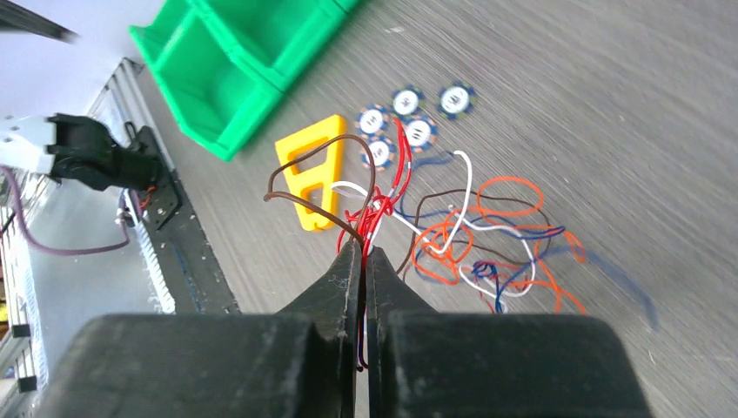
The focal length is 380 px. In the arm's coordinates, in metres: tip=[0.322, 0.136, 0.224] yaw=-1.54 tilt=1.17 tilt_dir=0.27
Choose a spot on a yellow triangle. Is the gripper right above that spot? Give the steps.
Yellow triangle: at (308, 180)
Where the gripper would land: (486, 276)
Error right in the image ~ -0.193 m
Error up in the image ~ 0.113 m
Image right, in the arm's axes = (cos(yaw), sin(yaw)) = (cos(-1.54), sin(-1.54)) = (0.031, -1.000)
Image up, in the arm's axes = (-sin(yaw), cos(yaw)) = (1.000, 0.031)
Move = error right * image right + error up * image up = -0.193 * (0.031, -1.000) + 0.113 * (1.000, 0.031) = (0.107, 0.197) m
Goal = tip + move = (0.322, 0.136) + (0.107, 0.197) = (0.429, 0.333) m
Distance to move = sqrt(0.107**2 + 0.197**2) = 0.224 m
Lined up (within 0.02 m)? 0.224 >= 0.02, so no
